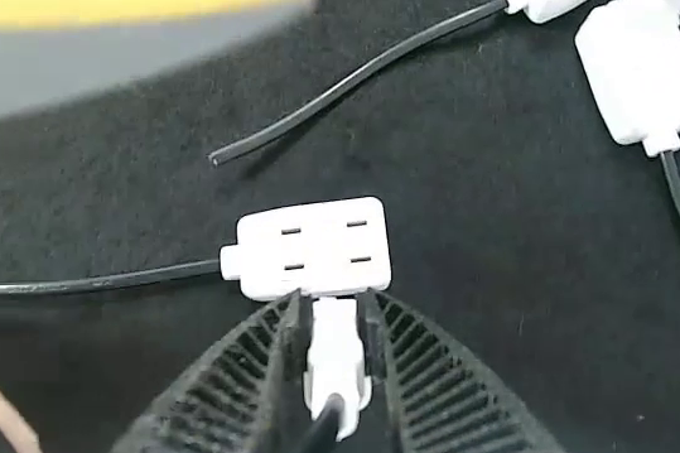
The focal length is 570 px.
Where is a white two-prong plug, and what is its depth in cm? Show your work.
Location: (334, 366)
Opposite edges: (307, 369), (363, 369)
Size in the image = 363 - 307 = 56 px
True size: about 1.2 cm
Depth = focal length * true size / size in the image = 570 * 1.2 / 56 = 12.2 cm
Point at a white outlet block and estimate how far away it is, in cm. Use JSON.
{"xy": [314, 246], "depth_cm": 18.2}
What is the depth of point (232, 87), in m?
0.218
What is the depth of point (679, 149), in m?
0.214
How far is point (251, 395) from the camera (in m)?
0.096
